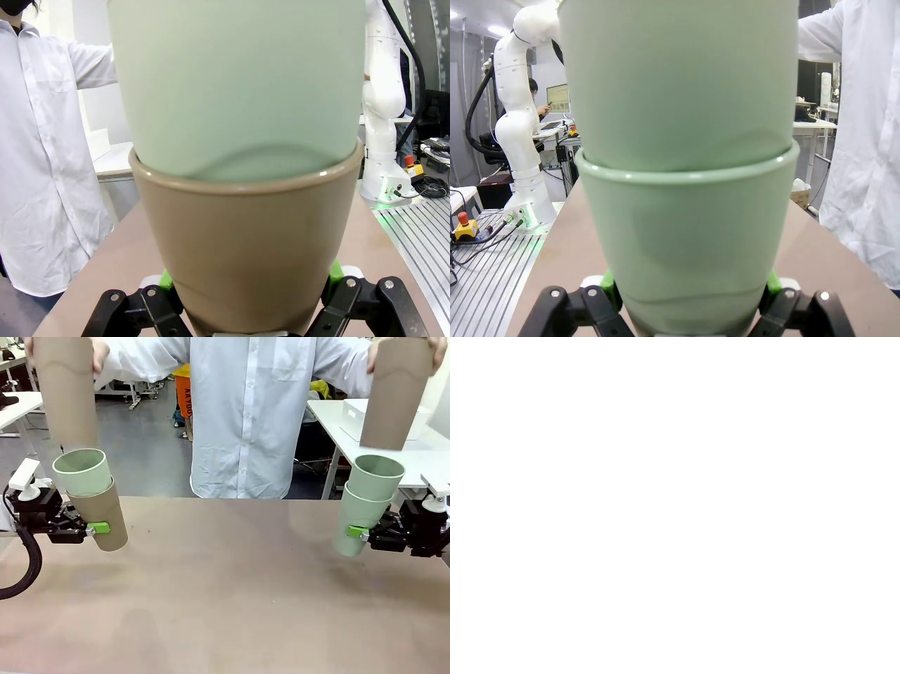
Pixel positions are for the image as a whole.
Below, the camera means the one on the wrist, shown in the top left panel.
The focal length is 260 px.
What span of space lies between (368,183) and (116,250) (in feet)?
2.615

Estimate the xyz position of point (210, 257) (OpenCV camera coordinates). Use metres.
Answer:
(-0.004, 0.024, 0.068)

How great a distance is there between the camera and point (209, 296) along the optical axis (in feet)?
0.258

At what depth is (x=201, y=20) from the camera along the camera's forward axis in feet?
0.147

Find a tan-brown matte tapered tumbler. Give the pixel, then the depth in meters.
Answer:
[245, 245], 0.065 meters

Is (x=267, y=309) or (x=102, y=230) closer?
(x=267, y=309)

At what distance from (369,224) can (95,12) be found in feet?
7.604

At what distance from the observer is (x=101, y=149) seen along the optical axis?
1384 mm

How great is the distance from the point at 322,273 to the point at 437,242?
71.1cm

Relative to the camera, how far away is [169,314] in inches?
3.25

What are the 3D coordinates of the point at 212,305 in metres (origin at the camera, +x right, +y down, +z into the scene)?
(-0.004, 0.046, 0.081)

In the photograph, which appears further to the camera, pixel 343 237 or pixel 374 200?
pixel 374 200

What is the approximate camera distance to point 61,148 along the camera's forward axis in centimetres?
49.5

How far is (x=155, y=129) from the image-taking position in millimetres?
60

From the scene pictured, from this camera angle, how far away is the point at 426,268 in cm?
44.5

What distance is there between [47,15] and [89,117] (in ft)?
3.183

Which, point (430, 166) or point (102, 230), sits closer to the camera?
point (102, 230)

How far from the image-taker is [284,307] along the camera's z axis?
79 millimetres
